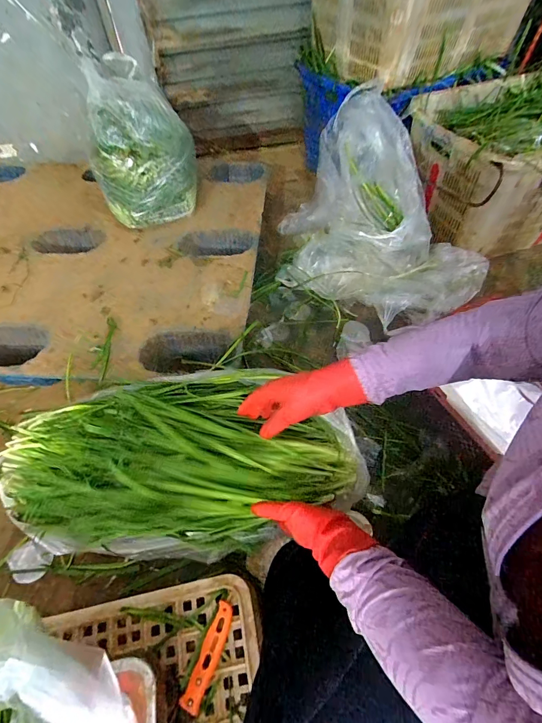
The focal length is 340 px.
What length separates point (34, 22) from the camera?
99.5 cm

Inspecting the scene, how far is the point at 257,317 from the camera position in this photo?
0.979 m

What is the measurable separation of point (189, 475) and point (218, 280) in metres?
0.545

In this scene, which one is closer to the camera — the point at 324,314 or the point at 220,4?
the point at 324,314

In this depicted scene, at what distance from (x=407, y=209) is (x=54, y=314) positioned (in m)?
0.929

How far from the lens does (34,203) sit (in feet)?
3.839

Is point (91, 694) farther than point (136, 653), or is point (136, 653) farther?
point (136, 653)

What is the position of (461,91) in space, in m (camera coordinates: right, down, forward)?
(0.584, -0.827, 1.039)

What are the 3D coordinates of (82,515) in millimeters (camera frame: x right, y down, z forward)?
(-264, 215, 474)

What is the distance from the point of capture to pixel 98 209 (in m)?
1.077

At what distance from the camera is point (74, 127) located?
1240 millimetres

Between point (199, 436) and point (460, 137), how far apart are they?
0.969 meters

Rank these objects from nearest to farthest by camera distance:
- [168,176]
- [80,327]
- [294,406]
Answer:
[294,406] → [80,327] → [168,176]

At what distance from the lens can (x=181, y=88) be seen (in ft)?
4.203

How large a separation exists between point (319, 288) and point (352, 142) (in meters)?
0.379

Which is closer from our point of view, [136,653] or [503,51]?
[136,653]

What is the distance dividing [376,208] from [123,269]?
0.744m

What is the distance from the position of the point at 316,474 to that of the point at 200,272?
617 millimetres

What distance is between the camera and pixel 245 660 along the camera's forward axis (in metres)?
0.443

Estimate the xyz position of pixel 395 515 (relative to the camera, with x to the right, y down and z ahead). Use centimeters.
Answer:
(25.1, 31.1, 68.4)

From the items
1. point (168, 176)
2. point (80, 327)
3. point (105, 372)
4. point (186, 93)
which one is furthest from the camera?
point (186, 93)

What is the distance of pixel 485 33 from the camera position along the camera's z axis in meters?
0.984

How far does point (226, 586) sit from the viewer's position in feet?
1.607
